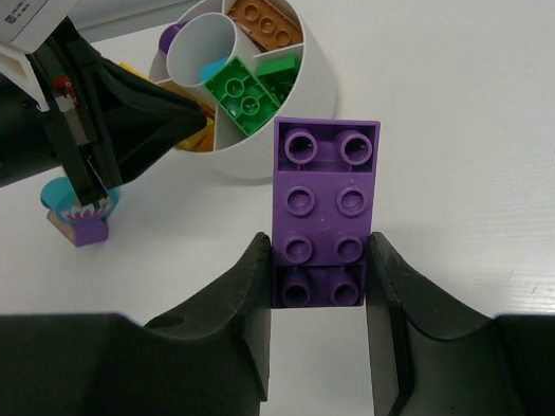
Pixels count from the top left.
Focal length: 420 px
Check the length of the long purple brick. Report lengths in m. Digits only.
0.063
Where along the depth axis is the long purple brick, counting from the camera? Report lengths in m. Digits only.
0.132
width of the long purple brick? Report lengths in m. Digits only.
0.032
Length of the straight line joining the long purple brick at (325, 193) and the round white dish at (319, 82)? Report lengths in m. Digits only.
0.213
